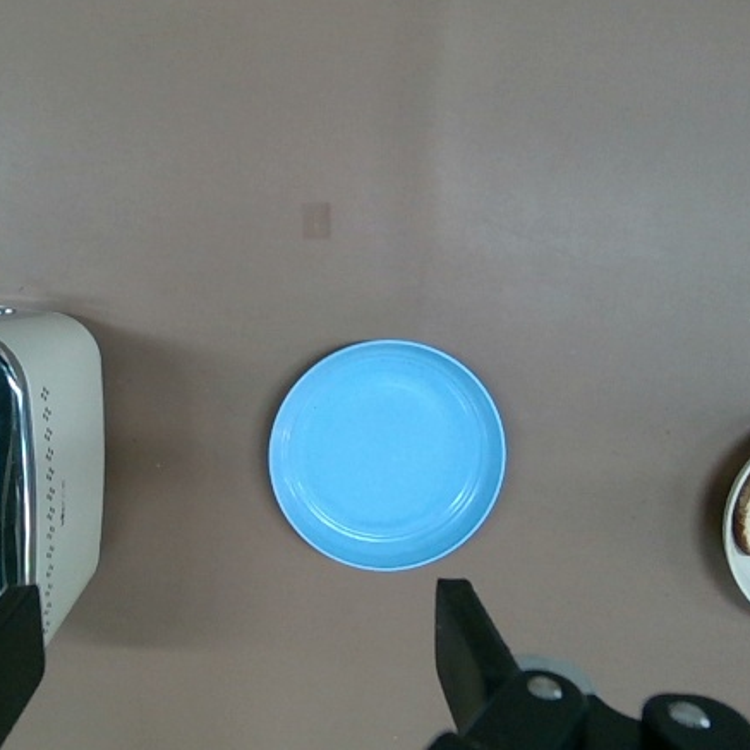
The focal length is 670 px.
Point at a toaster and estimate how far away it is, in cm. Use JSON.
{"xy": [48, 441], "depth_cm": 42.8}
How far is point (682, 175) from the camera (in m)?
0.56
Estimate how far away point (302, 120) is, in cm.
55.2
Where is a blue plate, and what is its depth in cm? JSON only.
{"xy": [387, 452], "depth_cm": 57.4}
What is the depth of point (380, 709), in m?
0.60
